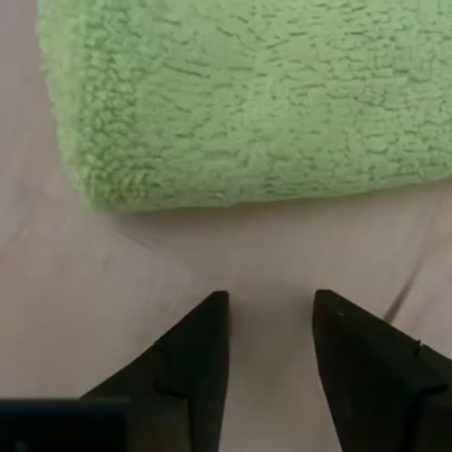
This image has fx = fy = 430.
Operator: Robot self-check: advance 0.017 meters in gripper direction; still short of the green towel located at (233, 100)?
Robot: no
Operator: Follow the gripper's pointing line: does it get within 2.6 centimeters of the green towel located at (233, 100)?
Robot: no
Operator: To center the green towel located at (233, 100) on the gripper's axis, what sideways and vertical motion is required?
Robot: 0.009 meters left / 0.052 meters up
